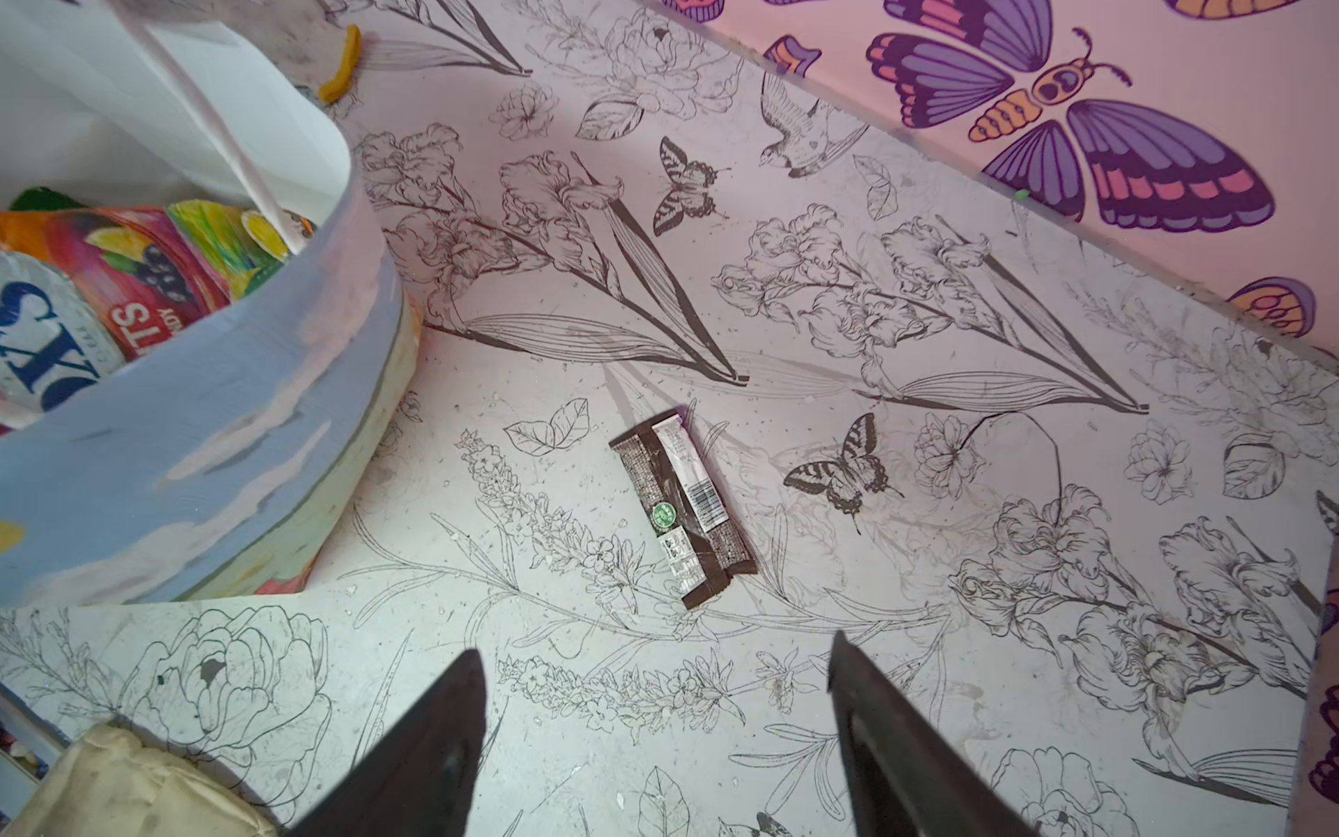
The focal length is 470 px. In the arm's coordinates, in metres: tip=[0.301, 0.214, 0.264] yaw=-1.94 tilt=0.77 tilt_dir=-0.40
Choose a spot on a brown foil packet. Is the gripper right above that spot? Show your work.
Brown foil packet: pixel (699, 538)
Where the gripper would land: (640, 597)
Offset right in the picture ≈ 0.041 m
Offset up in the picture ≈ 0.037 m
Picture right, in the arm's axes = (cos(yaw), sin(yaw)) = (cos(-1.94), sin(-1.94)) = (-0.361, -0.933)
Picture up, in the arm's axes = (-sin(yaw), cos(yaw)) = (0.933, -0.361)
Move = offset right × picture right + offset up × picture up = 0.041 × (-0.361, -0.933) + 0.037 × (0.933, -0.361) = (0.020, -0.052) m
Goal = tip + move = (0.301, 0.214) + (0.020, -0.052) = (0.321, 0.162) m
Length of the move = √(0.020² + (-0.052)²) = 0.056 m
Lined up (within 0.02 m)? 0.056 ≥ 0.02, so no
